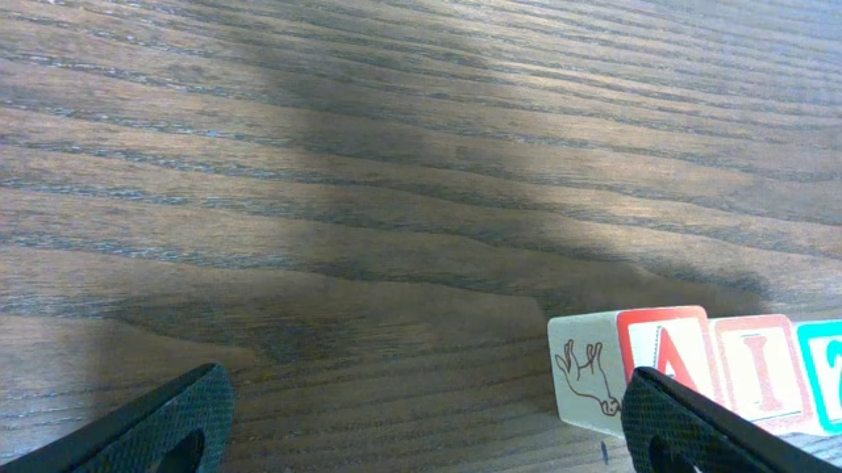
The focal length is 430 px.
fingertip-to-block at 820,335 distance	11.8 cm
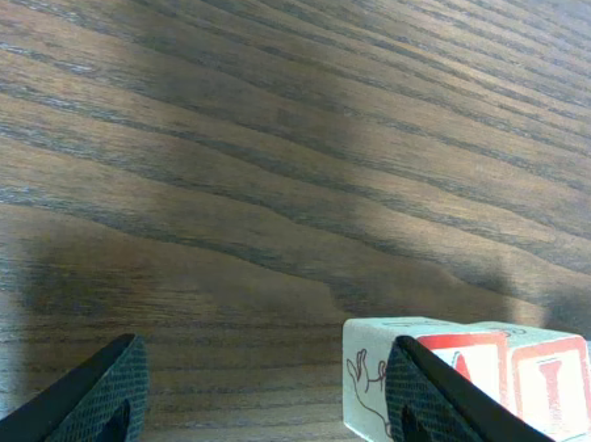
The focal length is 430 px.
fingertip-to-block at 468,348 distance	4.9 cm
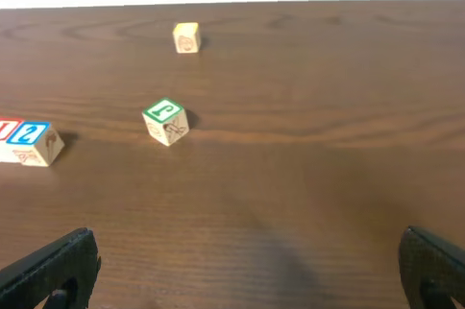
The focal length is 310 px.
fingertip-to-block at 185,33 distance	36.8 cm
